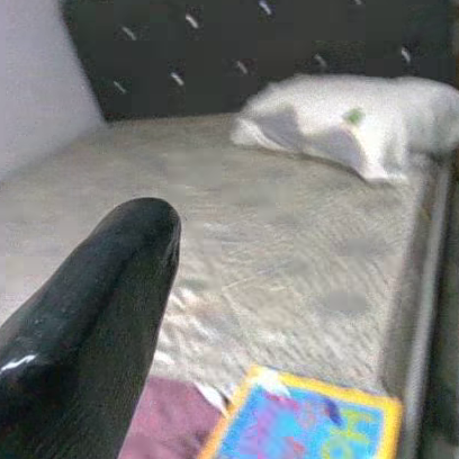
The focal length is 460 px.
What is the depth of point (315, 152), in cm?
113.1
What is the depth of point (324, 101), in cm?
108.9
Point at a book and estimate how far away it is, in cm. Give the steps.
Position in the image: (300, 434)
Endpoints: (222, 419), (399, 419)
Span in pixels = 399 − 222 = 177 px
Actual span ≈ 19.2 cm
Depth = focal length × actual span / span in pixels = 460 × 19.2 / 177 = 49.9 cm
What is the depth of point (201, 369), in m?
0.612
